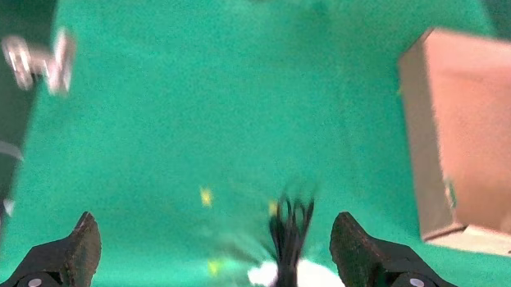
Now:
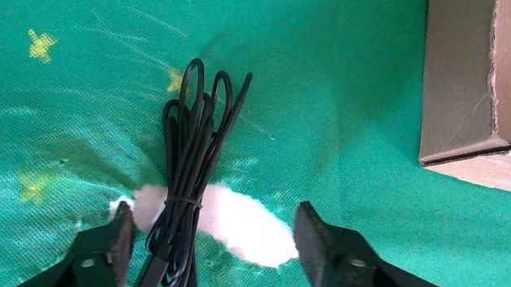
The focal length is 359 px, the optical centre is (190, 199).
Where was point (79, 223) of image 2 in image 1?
[236, 285]
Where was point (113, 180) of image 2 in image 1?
[249, 261]
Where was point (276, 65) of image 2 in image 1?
[325, 192]
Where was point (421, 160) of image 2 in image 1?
[422, 238]
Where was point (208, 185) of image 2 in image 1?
[299, 259]
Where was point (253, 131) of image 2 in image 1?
[319, 231]
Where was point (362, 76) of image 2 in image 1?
[376, 192]
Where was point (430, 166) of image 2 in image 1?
[428, 241]
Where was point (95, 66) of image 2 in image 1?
[233, 203]
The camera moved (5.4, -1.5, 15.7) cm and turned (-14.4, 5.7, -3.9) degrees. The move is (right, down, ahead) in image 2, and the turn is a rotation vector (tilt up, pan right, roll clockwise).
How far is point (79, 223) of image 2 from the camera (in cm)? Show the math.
Same point in image 1: (236, 285)
Lens distortion: small
Without the rotation = (236, 285) rotated by (14.4, -5.7, 3.9) degrees = (196, 195)
Parallax in x = 196 - 79 = 117 px
Pixels from centre = 196 - 190 = 6 px
Depth = (focal length * move right - pixels from centre * move ahead) / parallax = (359 * 5.4 - 6 * 15.7) / 117 = (1938.6 - 94.2) / 117 = 1844.4 / 117 = 15.8 cm
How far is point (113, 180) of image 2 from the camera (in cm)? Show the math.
Same point in image 1: (249, 261)
Lens distortion: small
Without the rotation = (249, 261) rotated by (14.4, -5.7, 3.9) degrees = (211, 172)
Parallax in x = 211 - 113 = 98 px
Pixels from centre = 211 - 190 = 21 px
Depth = (focal length * move right - pixels from centre * move ahead) / parallax = (359 * 5.4 - 21 * 15.7) / 98 = (1938.6 - 329.7) / 98 = 1608.9 / 98 = 16.4 cm
